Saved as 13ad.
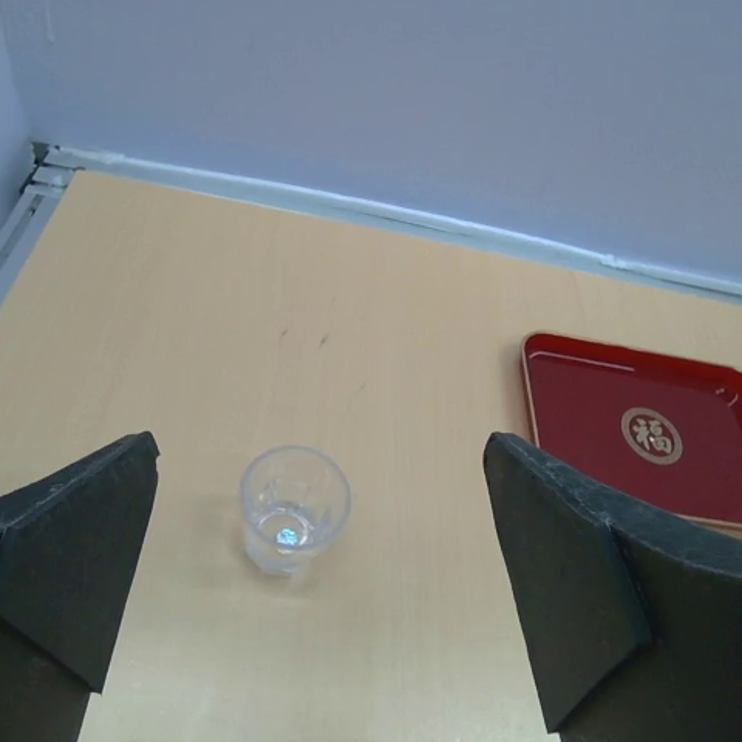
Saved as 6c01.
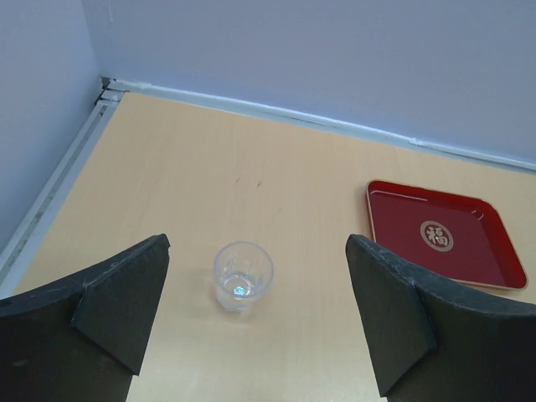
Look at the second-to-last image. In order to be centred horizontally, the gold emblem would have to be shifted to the left.
